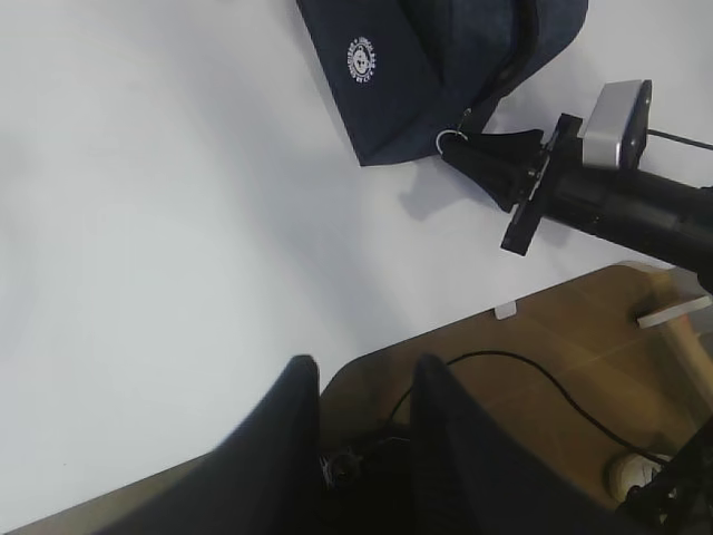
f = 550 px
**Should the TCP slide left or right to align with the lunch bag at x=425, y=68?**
Right!

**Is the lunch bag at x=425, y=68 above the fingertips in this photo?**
Yes.

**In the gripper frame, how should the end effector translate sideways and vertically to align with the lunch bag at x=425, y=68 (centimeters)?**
It's 4.5 cm right and 5.2 cm up.

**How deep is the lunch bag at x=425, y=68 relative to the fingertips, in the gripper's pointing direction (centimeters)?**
31.8 cm in the pointing direction.

